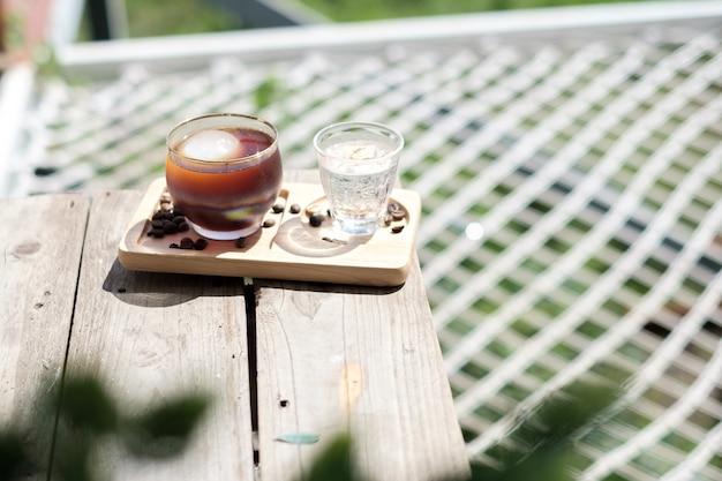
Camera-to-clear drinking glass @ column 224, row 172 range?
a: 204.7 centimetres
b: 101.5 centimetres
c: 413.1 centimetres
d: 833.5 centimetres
b

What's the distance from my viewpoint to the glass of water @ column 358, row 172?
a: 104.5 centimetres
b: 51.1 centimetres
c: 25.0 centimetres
a

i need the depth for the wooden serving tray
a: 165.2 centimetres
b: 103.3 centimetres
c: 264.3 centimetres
b

